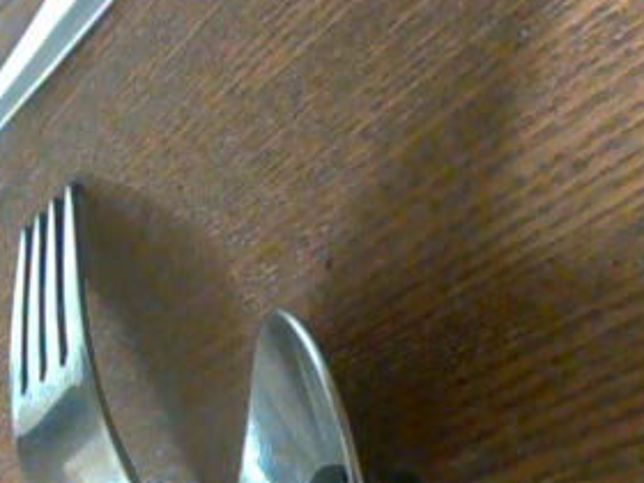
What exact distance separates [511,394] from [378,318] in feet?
0.069

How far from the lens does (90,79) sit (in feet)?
0.440

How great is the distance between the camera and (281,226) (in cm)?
11.3

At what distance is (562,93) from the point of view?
0.282 ft

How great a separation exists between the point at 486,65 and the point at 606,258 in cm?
2.8

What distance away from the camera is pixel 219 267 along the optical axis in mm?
121

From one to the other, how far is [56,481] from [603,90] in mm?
114

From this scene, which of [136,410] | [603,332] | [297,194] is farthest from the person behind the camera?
[136,410]

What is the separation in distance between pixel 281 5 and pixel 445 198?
3.8 centimetres

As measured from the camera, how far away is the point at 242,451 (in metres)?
0.122

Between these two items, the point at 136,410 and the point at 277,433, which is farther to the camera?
the point at 136,410

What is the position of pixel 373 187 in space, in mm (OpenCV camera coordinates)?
(7, -7, 103)

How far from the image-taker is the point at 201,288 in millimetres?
124

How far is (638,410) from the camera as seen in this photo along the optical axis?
0.085m

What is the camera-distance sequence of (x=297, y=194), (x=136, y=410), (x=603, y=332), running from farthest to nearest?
(x=136, y=410) → (x=297, y=194) → (x=603, y=332)

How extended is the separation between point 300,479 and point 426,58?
0.206ft

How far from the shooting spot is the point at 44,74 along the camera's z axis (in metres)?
0.138

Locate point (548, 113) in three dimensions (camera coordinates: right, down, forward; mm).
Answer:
(27, -15, 87)

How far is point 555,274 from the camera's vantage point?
8.9 centimetres

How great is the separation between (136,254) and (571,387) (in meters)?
0.077

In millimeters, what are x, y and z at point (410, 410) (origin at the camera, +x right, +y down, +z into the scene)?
(12, 23, 103)

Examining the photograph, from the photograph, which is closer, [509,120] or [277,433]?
[509,120]

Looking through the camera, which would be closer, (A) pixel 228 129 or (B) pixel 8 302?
(A) pixel 228 129
